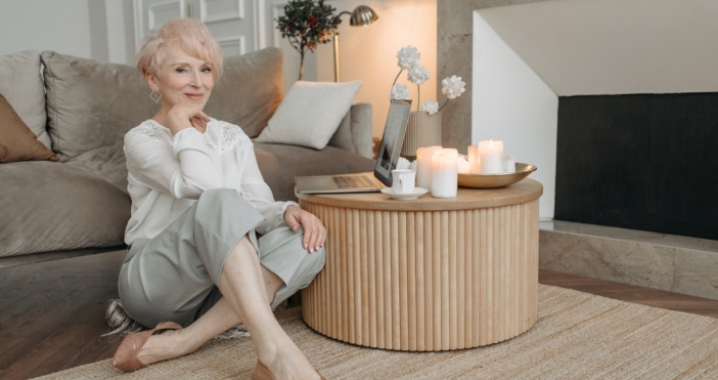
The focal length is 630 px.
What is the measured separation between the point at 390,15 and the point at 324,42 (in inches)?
15.8

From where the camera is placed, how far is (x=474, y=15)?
2.67 metres

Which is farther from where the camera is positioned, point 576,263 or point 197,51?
point 576,263

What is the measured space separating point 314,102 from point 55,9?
3.76 m

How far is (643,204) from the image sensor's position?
259 centimetres

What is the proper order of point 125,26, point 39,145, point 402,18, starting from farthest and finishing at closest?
point 125,26
point 402,18
point 39,145

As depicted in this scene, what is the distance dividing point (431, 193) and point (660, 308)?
2.95 feet

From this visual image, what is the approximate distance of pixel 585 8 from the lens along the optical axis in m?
2.34

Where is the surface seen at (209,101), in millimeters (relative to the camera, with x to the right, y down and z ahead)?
(-678, -398, 2838)

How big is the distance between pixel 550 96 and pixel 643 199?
0.60 m

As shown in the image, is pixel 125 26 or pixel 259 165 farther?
pixel 125 26

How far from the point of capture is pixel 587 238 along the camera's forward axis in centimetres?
250

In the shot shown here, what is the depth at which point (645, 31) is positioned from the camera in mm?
2273

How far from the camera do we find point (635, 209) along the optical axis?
2619 mm

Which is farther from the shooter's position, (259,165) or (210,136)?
(259,165)

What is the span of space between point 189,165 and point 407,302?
64 cm

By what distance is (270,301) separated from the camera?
163 centimetres

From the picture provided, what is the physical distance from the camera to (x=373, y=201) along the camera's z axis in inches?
60.7

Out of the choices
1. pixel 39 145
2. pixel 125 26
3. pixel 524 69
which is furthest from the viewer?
pixel 125 26

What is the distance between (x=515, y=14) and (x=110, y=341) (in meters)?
1.93

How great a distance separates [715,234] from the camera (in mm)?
2393

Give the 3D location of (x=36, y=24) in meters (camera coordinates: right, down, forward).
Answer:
(-2.71, -1.39, 5.26)

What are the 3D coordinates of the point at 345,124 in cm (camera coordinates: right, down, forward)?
(-6, -29, 278)
